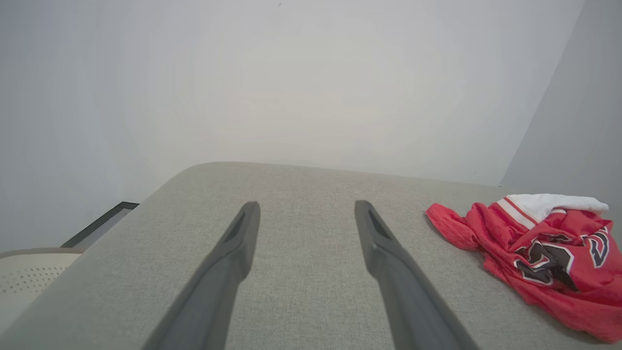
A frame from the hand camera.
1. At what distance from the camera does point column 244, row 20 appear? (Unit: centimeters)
60.6
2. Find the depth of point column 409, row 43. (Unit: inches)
24.3
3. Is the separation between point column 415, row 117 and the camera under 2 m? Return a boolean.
True
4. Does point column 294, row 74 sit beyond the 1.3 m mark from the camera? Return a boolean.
False
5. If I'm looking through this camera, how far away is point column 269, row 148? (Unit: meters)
0.752
